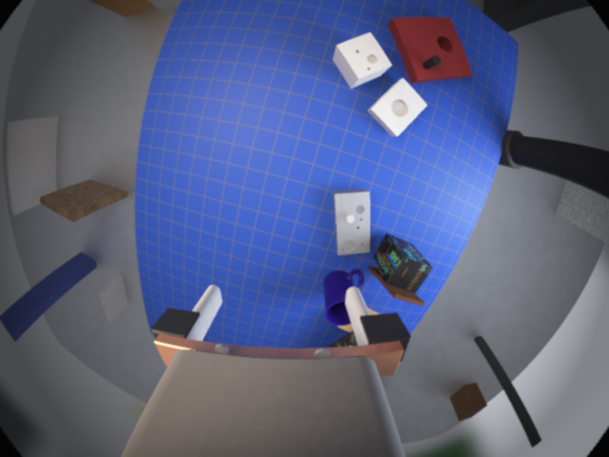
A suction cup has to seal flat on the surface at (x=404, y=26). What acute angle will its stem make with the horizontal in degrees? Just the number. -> 90
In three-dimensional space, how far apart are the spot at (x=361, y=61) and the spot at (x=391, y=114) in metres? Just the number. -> 0.104
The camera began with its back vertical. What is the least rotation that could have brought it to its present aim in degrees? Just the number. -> 68
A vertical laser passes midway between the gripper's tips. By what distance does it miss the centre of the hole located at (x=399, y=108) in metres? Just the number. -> 0.220
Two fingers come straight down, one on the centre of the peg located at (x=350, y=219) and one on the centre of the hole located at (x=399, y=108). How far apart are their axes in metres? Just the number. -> 0.212
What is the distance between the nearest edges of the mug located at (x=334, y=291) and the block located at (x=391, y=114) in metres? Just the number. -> 0.250
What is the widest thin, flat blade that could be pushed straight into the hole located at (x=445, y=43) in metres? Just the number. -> 0.035
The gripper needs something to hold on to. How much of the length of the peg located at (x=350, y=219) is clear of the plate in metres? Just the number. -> 0.010
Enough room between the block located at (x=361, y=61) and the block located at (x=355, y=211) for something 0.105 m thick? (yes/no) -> Yes
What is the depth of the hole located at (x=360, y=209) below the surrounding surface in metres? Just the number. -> 0.006
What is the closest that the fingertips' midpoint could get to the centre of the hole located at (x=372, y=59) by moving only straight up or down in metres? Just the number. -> 0.239
